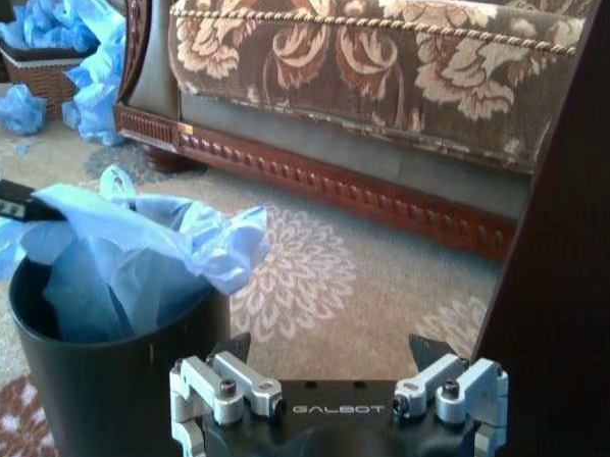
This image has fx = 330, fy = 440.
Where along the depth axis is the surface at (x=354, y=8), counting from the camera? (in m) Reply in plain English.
The distance from the camera to the surface at (x=354, y=8) is 0.711 m.
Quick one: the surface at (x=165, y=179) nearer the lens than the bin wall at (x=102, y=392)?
nope
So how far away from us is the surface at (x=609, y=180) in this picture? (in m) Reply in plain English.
The depth of the surface at (x=609, y=180) is 0.376 m.
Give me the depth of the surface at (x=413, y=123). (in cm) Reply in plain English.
The distance from the camera to the surface at (x=413, y=123) is 69.6 cm.
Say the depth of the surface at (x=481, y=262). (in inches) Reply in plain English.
The distance from the camera to the surface at (x=481, y=262) is 36.3 in.
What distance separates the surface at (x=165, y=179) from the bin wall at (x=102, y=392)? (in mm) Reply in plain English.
The 3D distance between the surface at (x=165, y=179) and the bin wall at (x=102, y=392) comes to 882 mm.
